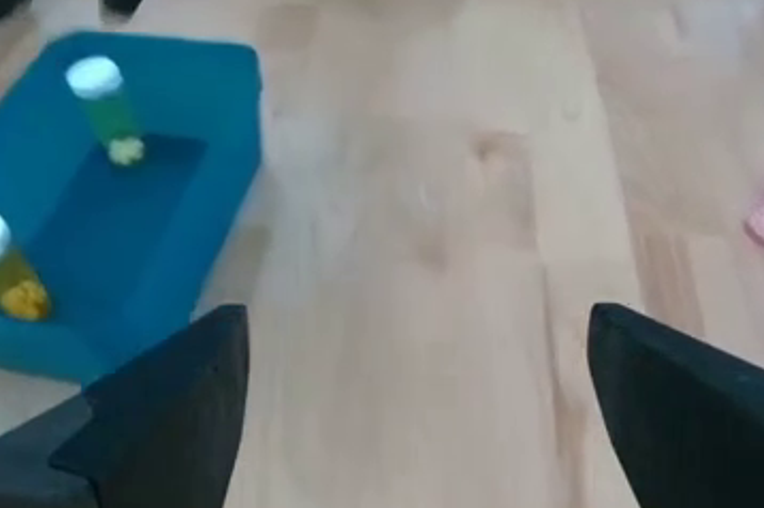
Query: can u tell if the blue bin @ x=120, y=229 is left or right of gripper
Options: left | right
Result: left
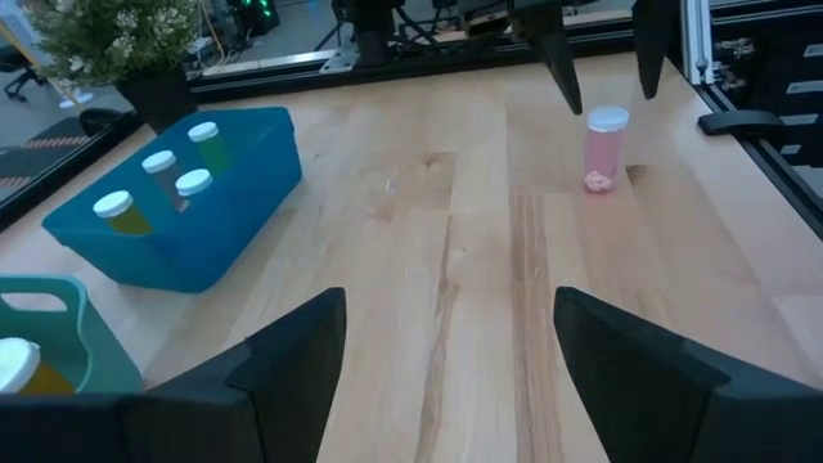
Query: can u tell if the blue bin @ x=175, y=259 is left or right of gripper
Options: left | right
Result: left
